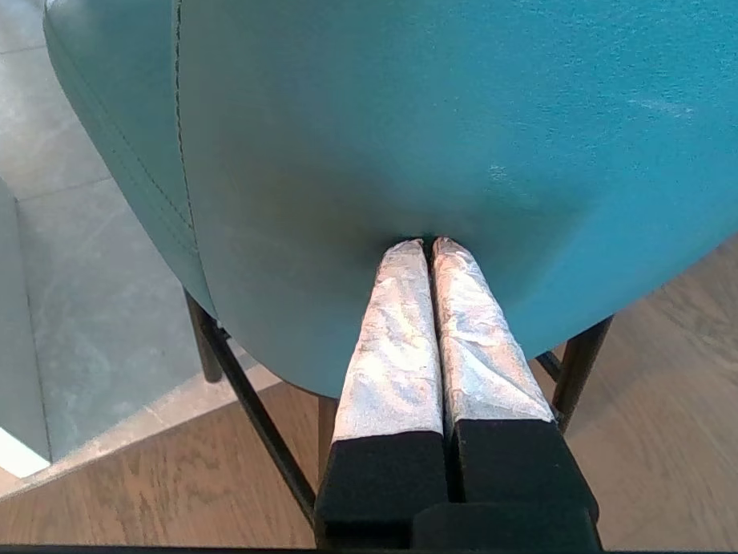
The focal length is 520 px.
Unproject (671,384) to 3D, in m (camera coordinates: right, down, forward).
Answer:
(0.523, 0.186, 0.890)

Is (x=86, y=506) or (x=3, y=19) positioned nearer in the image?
(x=86, y=506)

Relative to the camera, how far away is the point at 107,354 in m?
0.89

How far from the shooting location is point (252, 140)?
0.444ft

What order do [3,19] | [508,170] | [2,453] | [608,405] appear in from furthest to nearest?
[3,19]
[608,405]
[2,453]
[508,170]

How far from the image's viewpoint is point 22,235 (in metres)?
1.06

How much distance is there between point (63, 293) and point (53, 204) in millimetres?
257

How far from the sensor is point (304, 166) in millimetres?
135

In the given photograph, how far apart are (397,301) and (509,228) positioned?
5.2 centimetres

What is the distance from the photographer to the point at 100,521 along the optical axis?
0.72 m

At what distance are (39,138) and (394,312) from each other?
4.687ft

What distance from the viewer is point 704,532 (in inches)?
29.12

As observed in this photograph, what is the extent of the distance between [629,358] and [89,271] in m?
1.01

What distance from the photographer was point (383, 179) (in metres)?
0.13

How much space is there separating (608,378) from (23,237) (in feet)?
3.75

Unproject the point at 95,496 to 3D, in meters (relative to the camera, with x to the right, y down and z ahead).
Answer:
(-0.389, 0.312, 0.745)

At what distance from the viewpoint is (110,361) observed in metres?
0.88

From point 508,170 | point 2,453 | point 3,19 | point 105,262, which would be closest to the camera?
point 508,170

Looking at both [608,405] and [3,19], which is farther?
[3,19]

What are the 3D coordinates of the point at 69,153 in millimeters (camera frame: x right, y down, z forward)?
(-691, -285, 1218)

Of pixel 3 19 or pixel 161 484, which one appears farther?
pixel 3 19

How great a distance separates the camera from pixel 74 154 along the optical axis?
3.983 feet
